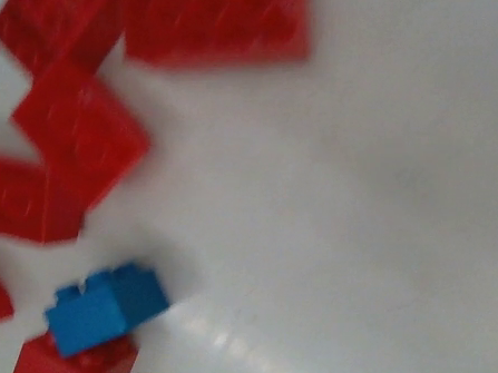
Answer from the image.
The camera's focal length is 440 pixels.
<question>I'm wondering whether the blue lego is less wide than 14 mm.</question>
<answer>no</answer>
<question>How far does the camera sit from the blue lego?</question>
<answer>In this image, the depth of the blue lego is roughly 157 mm.</answer>
